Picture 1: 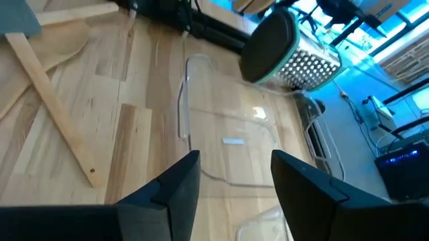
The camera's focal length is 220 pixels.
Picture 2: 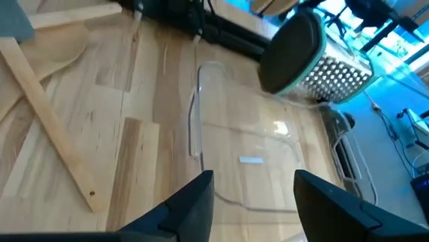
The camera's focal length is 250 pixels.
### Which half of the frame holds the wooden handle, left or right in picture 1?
left

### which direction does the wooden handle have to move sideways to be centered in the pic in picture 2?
right

